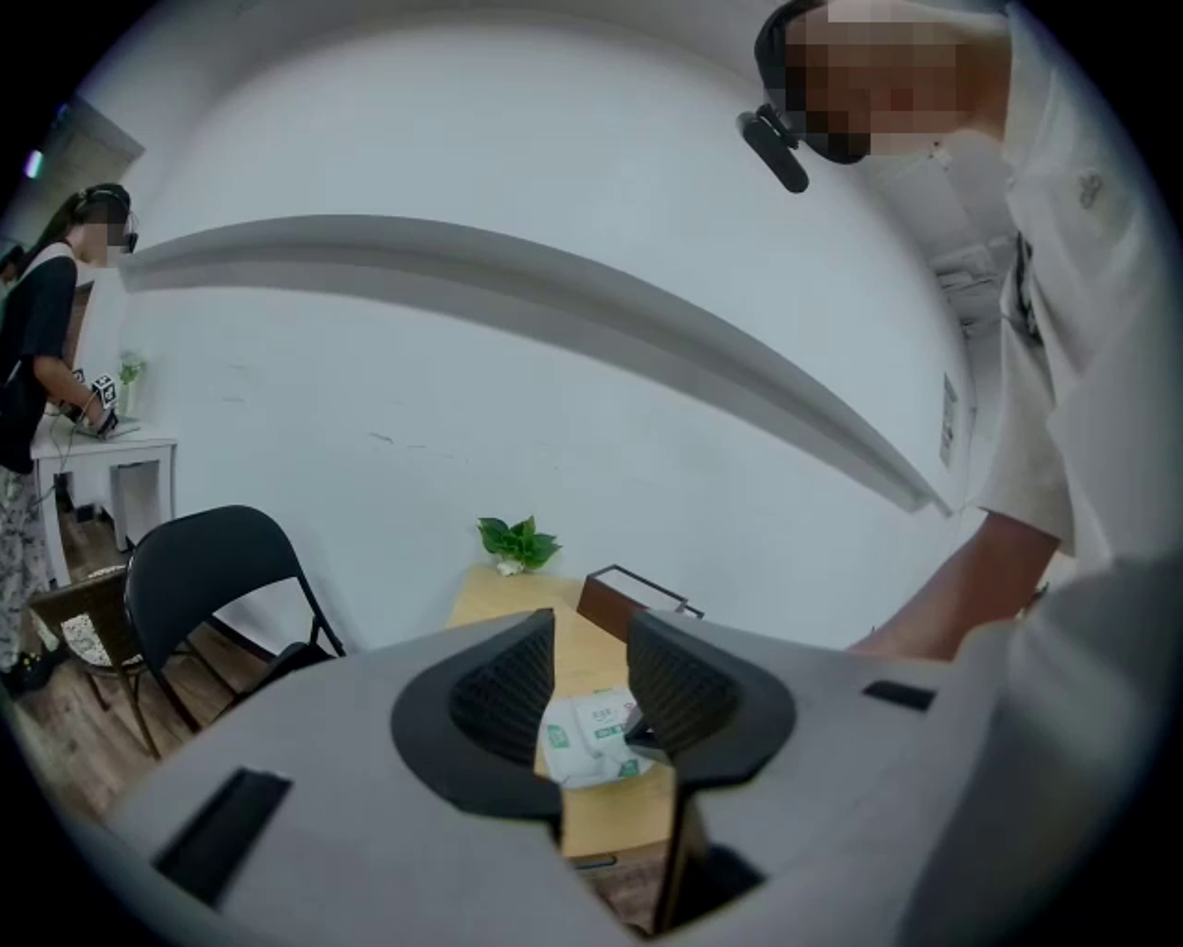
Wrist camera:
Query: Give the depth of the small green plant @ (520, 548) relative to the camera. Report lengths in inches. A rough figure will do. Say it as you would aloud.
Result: Twenty-six inches
